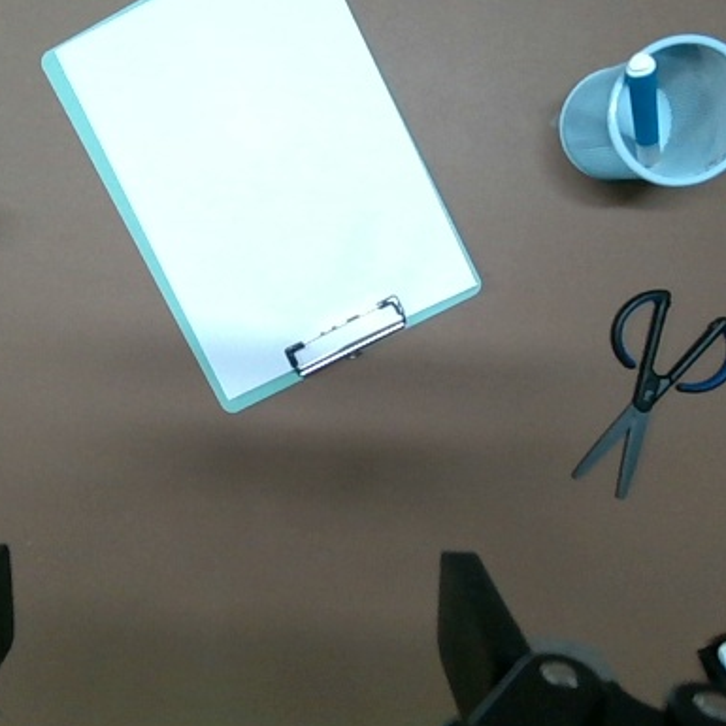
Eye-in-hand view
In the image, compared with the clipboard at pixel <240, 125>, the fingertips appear lower.
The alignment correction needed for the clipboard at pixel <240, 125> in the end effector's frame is 0.6 inches left and 5.8 inches up.
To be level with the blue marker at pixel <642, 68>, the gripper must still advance 10.8 inches.
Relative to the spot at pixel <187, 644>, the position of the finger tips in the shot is higher.
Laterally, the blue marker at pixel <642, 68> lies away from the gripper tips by 8.8 inches right.
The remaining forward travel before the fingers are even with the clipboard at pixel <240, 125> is 15.8 inches.
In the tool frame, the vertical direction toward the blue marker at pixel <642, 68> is up.
